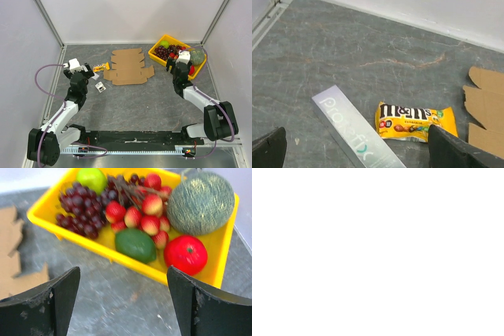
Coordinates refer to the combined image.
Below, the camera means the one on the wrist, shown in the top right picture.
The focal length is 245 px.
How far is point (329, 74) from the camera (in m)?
0.430
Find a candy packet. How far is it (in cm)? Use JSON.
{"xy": [414, 122], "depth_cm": 35.6}
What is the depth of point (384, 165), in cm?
31.0
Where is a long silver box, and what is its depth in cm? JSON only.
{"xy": [359, 145], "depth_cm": 32.2}
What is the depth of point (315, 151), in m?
0.351
